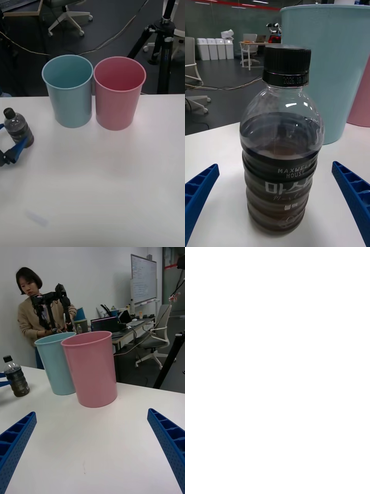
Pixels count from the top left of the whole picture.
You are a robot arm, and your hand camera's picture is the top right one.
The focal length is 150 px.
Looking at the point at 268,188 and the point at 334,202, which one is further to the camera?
the point at 334,202

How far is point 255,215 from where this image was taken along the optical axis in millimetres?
149

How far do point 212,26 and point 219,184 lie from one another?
653.1 cm

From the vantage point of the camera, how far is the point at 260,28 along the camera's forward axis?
18.930ft

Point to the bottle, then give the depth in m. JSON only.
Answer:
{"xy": [281, 155], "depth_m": 0.098}

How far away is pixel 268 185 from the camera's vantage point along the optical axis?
0.370 ft

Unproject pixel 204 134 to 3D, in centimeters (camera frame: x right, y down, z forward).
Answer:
(-15.2, 2.1, 31.7)

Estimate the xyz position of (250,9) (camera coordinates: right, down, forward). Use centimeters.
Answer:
(-96.5, -417.3, 547.2)

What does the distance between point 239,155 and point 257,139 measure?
183 mm

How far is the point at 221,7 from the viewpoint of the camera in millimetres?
5166

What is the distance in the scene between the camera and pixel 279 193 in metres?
0.12

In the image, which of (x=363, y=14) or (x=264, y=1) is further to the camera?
(x=264, y=1)

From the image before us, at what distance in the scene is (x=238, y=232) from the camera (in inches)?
6.43

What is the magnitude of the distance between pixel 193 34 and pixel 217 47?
86.2 cm

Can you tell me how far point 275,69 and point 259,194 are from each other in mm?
99

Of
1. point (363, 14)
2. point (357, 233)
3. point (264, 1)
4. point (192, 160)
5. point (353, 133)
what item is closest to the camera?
point (357, 233)

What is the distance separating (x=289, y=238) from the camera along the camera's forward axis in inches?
6.27

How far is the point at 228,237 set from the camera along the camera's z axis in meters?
0.16
